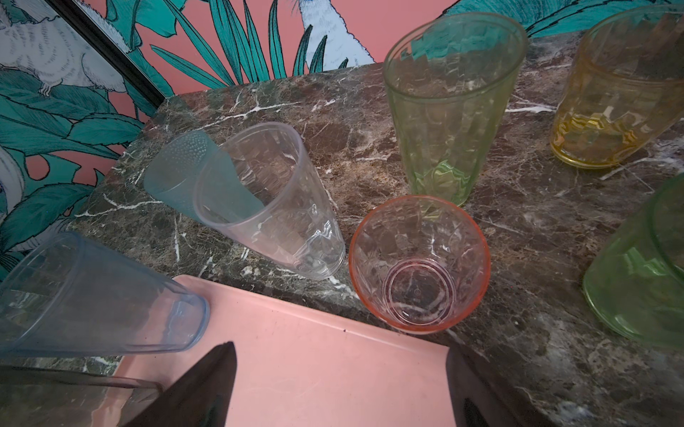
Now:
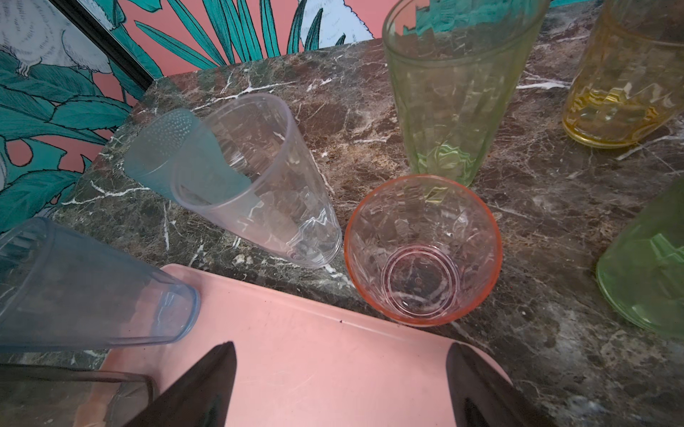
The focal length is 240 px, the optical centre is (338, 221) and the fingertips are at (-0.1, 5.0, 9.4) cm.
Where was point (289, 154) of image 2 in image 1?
[300, 177]
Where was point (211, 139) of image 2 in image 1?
[227, 162]
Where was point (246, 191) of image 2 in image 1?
[263, 211]
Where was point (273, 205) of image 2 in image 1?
[283, 221]
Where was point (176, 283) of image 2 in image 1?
[187, 293]
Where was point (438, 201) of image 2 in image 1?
[434, 218]
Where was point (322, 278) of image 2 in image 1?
[326, 289]
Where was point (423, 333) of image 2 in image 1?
[422, 342]
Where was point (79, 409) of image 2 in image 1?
[94, 412]
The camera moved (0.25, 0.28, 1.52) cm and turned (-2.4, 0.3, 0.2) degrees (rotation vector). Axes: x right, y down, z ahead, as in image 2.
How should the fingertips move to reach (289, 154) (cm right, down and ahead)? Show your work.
Match in image 1: (300, 177)
Lens distortion: small, but non-square pixels can throw off triangulation
Depth ≈ 13.2 cm
Right of the camera ≈ -2.7 cm
Down from the camera ≈ -3.4 cm
Offset = (right, down, depth) - fingertips = (-2.7, -3.4, 13.2) - (-0.1, 5.0, 9.4) = (-2.6, -8.4, 3.8) cm
Between the fingers? no
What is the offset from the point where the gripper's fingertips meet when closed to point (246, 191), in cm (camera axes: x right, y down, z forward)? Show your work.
Match in image 1: (263, 211)
Lens distortion: small
With the camera's turn undone = (263, 211) rotated by (2.4, -0.3, -0.2) degrees = (261, 201)
Disparity in x = 261 - 246 = 15 px
Pixels from centre = 261 - 338 = -77 px
Depth = (focal length × move right - pixels from centre × move ahead) / disparity = (240 × 0.25 - (-77) × 1.52) / 15 = (60 - (-117.04)) / 15 = 177.04 / 15 = 11.8 cm
Right of the camera = (x - centre x) × depth / focal length = (246 - 338) × 11.8 / 240 = -4.5 cm
Down from the camera = (y - centre y) × depth / focal length = (191 - 221) × 11.8 / 240 = -1.5 cm
Offset = (right, down, depth) - fingertips = (-4.5, -1.5, 11.8) - (-0.1, 5.0, 9.4) = (-4.4, -6.5, 2.4) cm
Between the fingers? no
